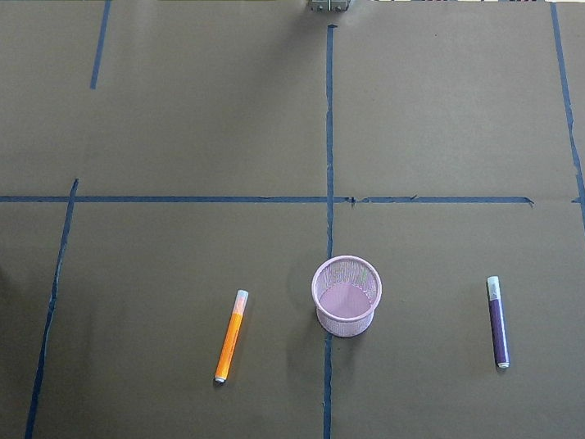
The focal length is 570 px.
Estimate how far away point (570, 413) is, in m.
0.788
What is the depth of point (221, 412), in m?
0.783
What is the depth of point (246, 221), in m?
0.886
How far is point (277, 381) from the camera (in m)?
0.799
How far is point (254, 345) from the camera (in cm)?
81.7
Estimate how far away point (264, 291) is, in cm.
84.8
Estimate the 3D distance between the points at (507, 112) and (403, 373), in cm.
48.2
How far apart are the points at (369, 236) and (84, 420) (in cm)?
47.8
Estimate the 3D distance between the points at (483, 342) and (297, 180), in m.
0.379
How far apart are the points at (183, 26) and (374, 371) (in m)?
0.699
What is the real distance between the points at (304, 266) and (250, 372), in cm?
17.5
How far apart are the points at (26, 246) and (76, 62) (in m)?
0.345
